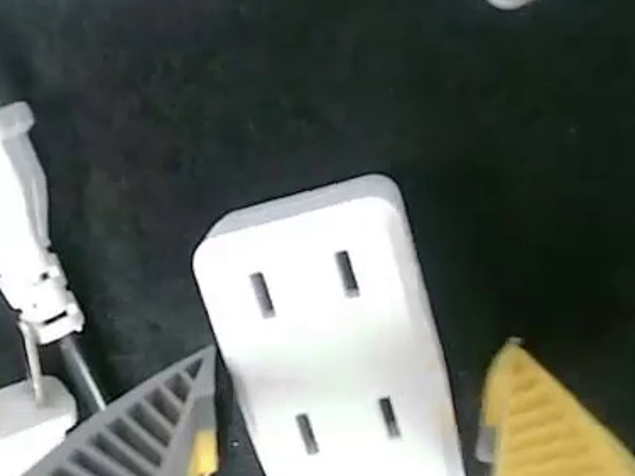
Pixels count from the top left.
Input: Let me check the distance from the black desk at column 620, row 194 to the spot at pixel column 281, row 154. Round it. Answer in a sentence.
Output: The actual distance between the black desk at column 620, row 194 and the spot at pixel column 281, row 154 is close to 5 cm.
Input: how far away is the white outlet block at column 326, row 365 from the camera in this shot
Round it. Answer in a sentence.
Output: The z-distance from the camera to the white outlet block at column 326, row 365 is 11 cm.
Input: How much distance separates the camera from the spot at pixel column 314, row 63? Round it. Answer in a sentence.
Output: The depth of the spot at pixel column 314, row 63 is 12 cm.
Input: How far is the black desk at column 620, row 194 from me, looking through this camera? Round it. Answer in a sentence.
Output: The estimated depth of the black desk at column 620, row 194 from the camera is 12 cm.
